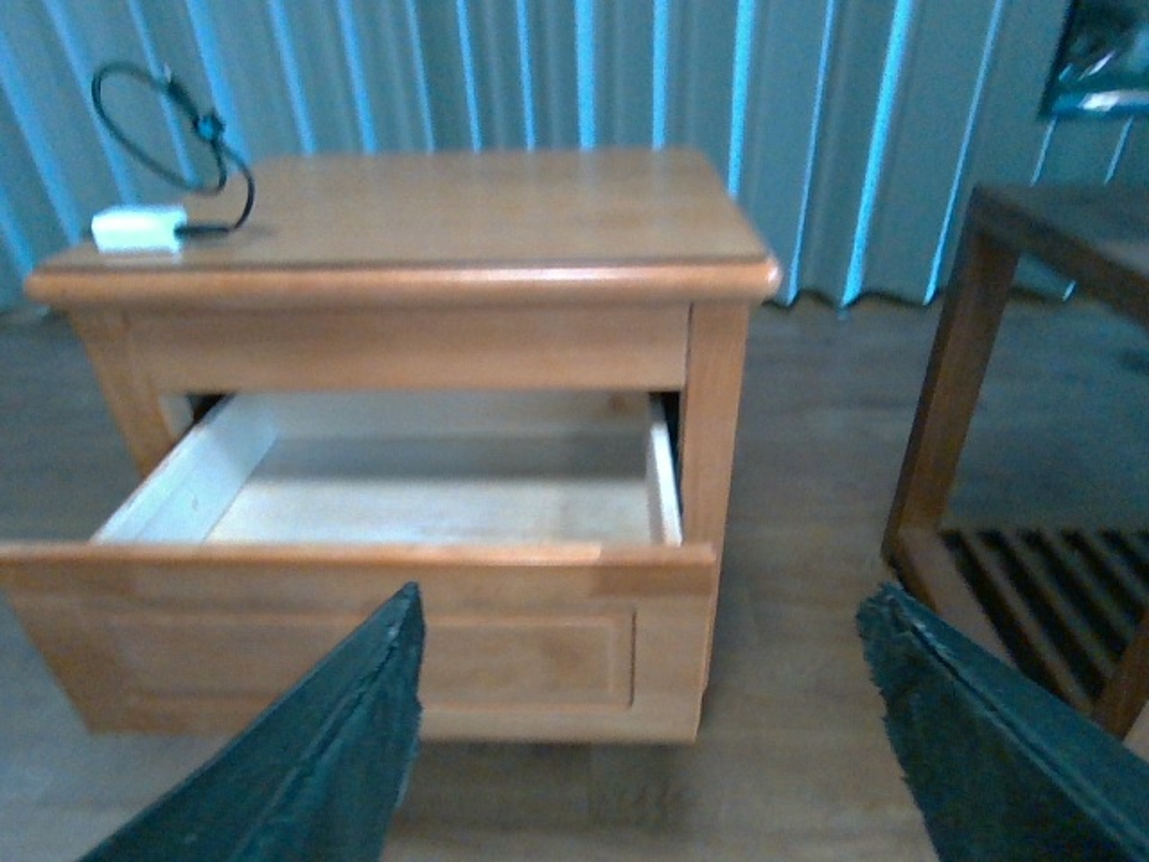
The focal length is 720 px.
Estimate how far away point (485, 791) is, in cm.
66.4
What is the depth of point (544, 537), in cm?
51.9
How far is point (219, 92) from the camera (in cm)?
138.8
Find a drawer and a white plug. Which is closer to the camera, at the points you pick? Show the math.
Drawer: pixel (525, 503), depth ≈ 55.4 cm
White plug: pixel (121, 228), depth ≈ 46.4 cm
Compare the depths: 46.4 < 55.4
Closer to the camera: white plug
